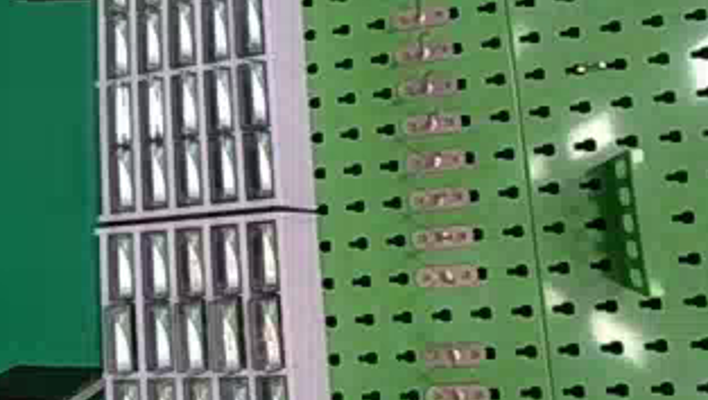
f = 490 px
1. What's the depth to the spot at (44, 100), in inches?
19.6
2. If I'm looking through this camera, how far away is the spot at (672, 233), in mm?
592
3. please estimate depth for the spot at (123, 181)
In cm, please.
55.4
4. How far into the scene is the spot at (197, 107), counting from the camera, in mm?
543
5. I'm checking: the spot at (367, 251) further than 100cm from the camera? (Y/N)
N
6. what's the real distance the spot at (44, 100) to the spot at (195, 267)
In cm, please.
23.6
